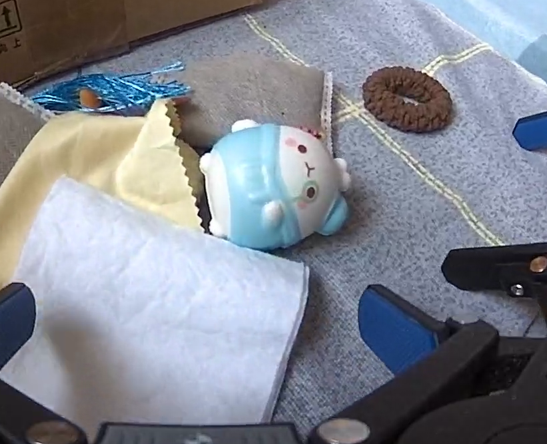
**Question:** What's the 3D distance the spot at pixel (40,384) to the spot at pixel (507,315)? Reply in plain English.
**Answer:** The Euclidean distance from the spot at pixel (40,384) to the spot at pixel (507,315) measures 173 mm.

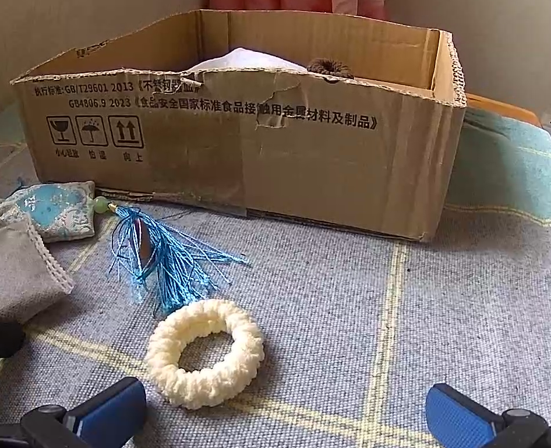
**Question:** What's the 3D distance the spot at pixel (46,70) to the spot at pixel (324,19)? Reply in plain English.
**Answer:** The Euclidean distance from the spot at pixel (46,70) to the spot at pixel (324,19) measures 252 mm.

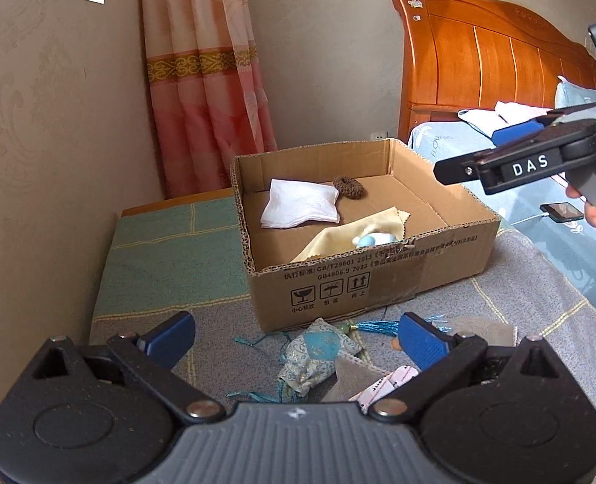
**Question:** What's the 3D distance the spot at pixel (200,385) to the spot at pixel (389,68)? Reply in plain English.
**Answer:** The Euclidean distance from the spot at pixel (200,385) to the spot at pixel (389,68) measures 1348 mm.

